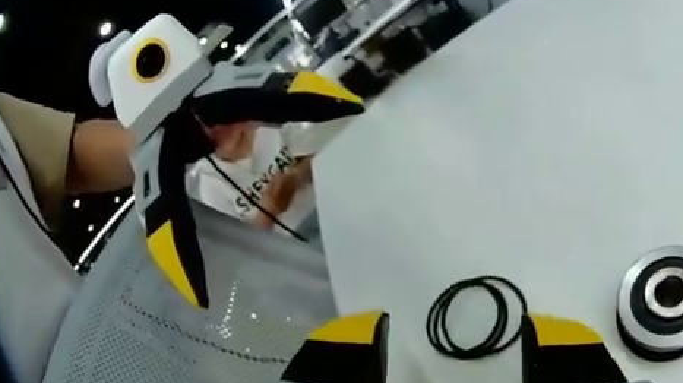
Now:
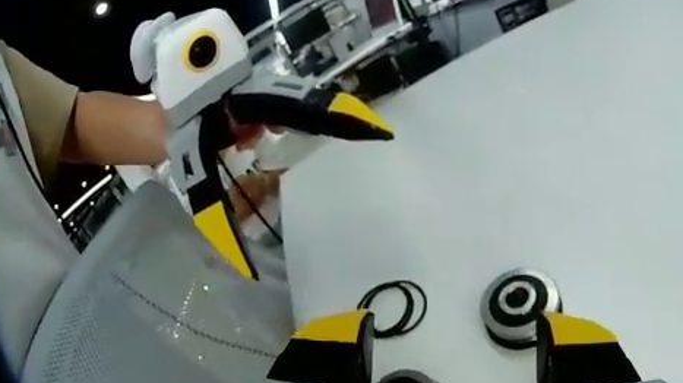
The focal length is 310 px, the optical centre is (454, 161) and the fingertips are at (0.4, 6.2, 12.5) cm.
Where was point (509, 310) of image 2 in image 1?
[660, 309]
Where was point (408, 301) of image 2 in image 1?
[499, 304]
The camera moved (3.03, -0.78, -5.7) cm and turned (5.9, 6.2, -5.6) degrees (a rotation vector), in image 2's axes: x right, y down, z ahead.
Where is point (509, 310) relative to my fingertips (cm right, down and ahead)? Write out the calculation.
In image 1: (660, 309)
Lens distortion: too large to triangulate
Depth by eye: about 14.0 cm
Right of the camera: about 2.7 cm
Down from the camera: about 7.4 cm
Offset = (right, down, depth) - fingertips = (2.7, 7.4, 14.0) - (0.4, 6.2, 12.5) = (2.3, 1.2, 1.5) cm
Would closing now pinch that exact spot? maybe
